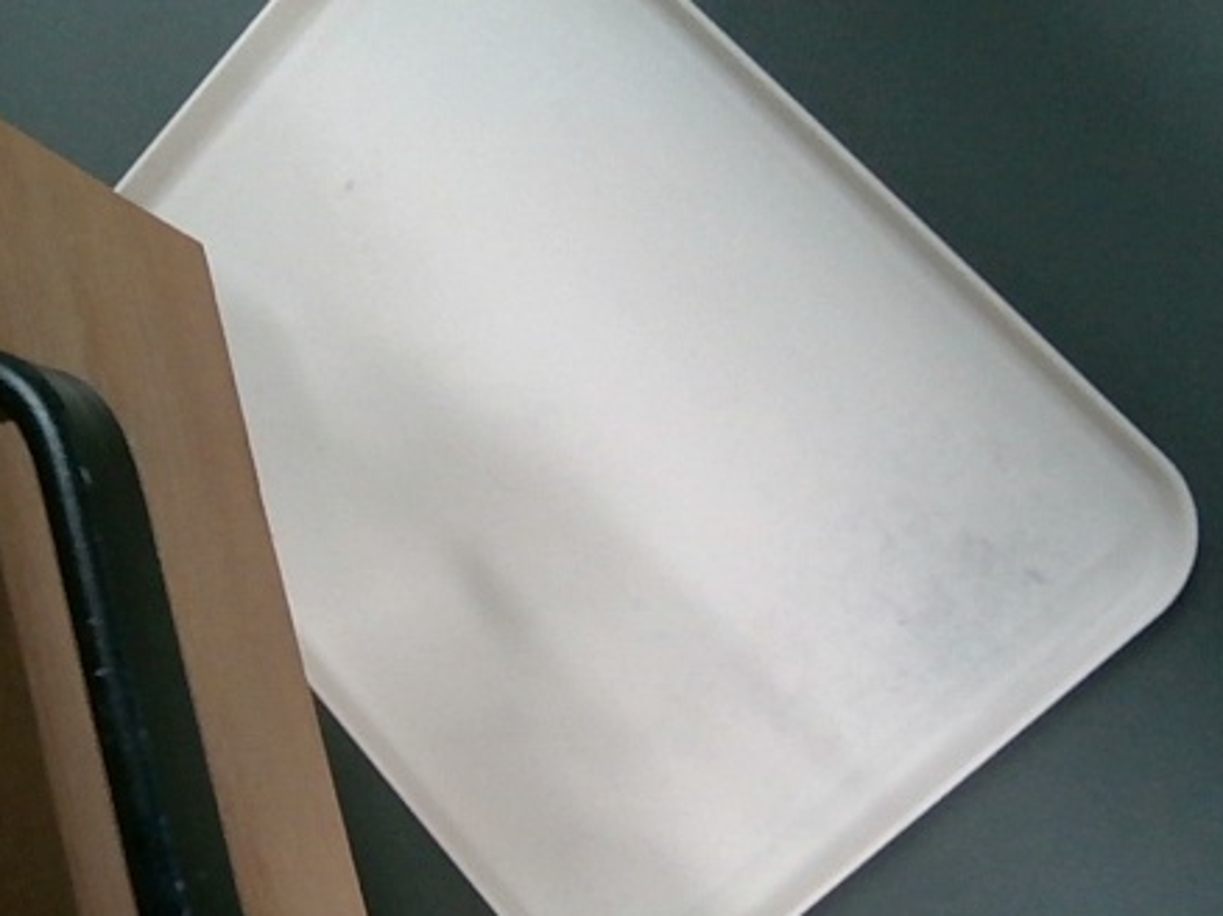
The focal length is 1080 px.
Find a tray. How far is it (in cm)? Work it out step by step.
Pixel: (699, 523)
Edge pixels: (266, 15), (929, 803)
Apparent span = sqrt((929 - 266)**2 + (803 - 15)**2) = 1030 px
Actual span ~ 38.1 cm
Distance from the camera = focal length * actual span / apparent span = 1080 * 38.1 / 1030 = 39.9 cm
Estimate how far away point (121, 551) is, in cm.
13.3
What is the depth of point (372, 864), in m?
0.414
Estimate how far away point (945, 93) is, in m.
0.356
